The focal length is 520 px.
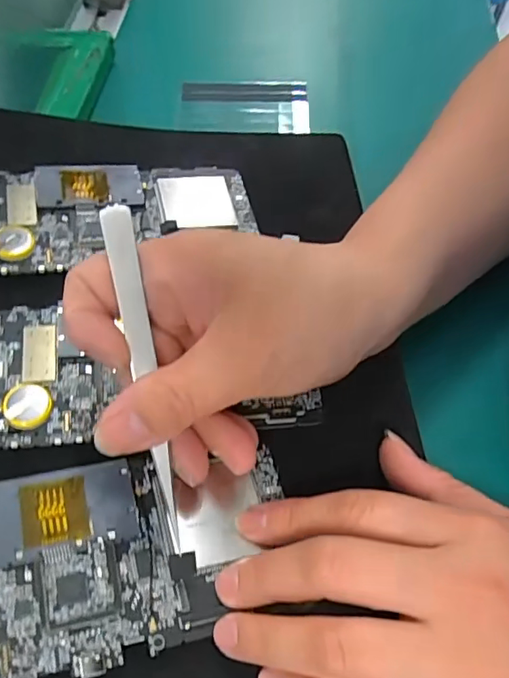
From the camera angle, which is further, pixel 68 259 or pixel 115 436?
pixel 68 259

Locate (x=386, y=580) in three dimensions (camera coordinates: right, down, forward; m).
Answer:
(0.039, 0.074, 0.154)

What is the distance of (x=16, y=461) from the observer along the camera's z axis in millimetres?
199

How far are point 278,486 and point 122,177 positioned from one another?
194 mm

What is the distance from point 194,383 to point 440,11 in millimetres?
1429

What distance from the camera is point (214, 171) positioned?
320 millimetres

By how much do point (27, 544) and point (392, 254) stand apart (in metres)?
0.17

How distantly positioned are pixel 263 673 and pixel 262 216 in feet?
0.77

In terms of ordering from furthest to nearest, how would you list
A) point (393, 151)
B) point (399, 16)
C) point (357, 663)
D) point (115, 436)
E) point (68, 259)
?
point (393, 151), point (399, 16), point (68, 259), point (115, 436), point (357, 663)

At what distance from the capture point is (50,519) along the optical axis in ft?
0.61

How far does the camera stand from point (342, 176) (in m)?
0.34

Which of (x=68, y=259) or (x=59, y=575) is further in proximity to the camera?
(x=68, y=259)

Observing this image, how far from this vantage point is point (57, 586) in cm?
17.5

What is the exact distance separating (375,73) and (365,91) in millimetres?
41

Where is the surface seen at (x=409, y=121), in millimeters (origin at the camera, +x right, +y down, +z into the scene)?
(402, -572, 1538)

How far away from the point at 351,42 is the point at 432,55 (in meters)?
0.26

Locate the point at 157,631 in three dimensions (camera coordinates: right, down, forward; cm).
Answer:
(-3.5, 10.7, 17.3)

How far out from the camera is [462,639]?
0.15m

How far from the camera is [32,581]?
6.85 inches

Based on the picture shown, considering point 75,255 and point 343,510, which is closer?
point 343,510

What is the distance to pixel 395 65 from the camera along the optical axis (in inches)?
54.84

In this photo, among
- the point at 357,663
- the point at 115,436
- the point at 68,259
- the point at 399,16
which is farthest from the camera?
the point at 399,16

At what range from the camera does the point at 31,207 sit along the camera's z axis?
0.878 ft
